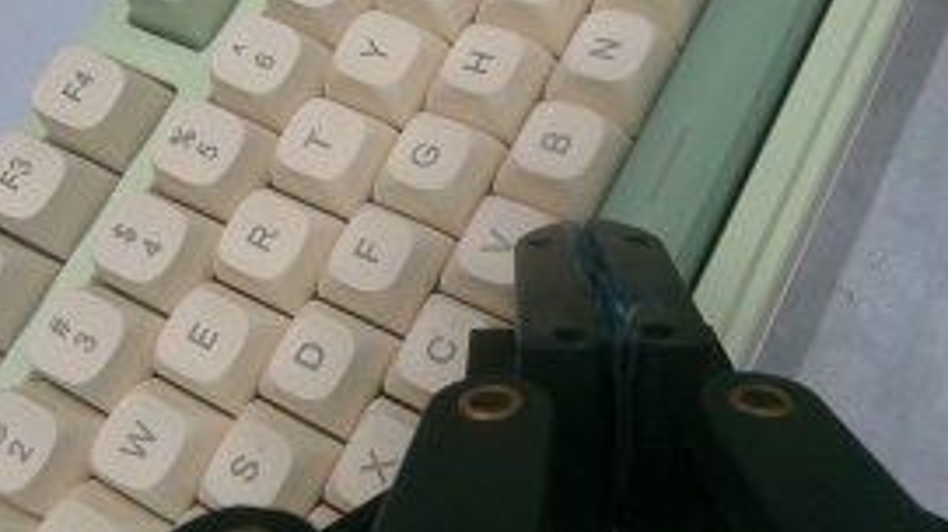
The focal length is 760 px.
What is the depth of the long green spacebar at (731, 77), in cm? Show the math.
Actual size: about 1.7 cm
Edges: (684, 54), (778, 101)
Apparent size = sqrt((778 - 684)^2 + (101 - 54)^2) = 105 px
Depth = focal length * actual size / apparent size = 760 * 1.7 / 105 = 12.3 cm
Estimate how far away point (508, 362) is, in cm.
9.5
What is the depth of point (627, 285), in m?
0.092
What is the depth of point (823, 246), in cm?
13.7
